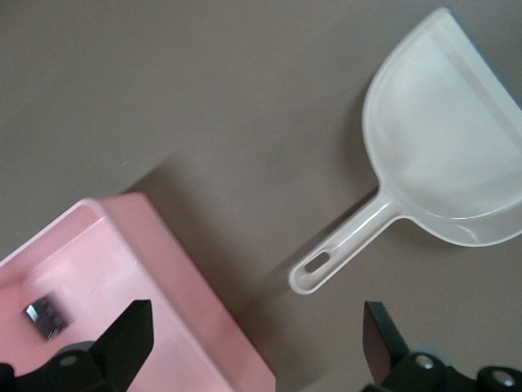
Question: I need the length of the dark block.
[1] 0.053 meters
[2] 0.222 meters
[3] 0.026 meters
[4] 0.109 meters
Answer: 1

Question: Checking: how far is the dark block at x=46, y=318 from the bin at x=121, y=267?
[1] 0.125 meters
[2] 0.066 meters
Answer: 1

